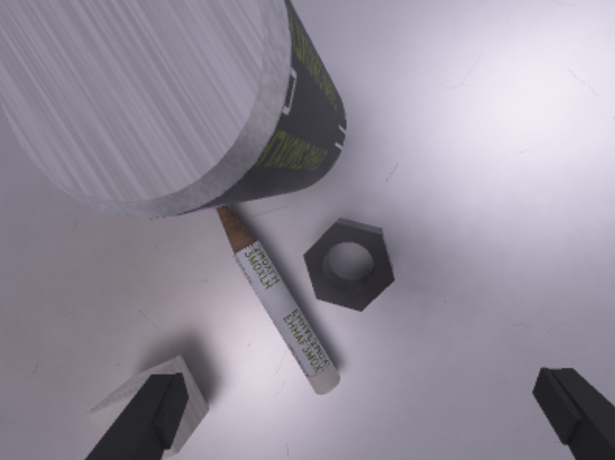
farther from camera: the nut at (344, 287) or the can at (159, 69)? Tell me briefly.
The nut is further away.
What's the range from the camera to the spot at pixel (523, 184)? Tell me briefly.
It's 17.1 cm away.
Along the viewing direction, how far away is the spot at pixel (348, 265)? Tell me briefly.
Maybe 19.4 cm.
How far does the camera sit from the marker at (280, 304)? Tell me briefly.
Around 18.9 cm.
